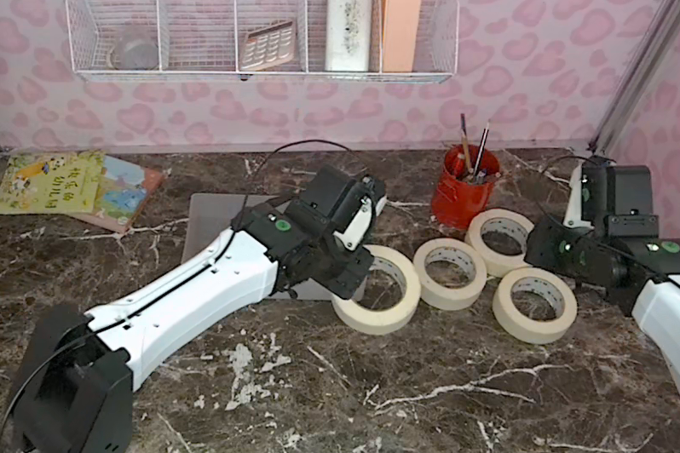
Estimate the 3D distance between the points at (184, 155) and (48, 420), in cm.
77.8
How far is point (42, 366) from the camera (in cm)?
50.1
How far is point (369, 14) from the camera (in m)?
0.946
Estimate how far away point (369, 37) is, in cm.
95.3
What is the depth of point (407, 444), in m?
0.876
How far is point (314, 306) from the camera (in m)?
1.010
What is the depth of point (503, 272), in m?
1.010
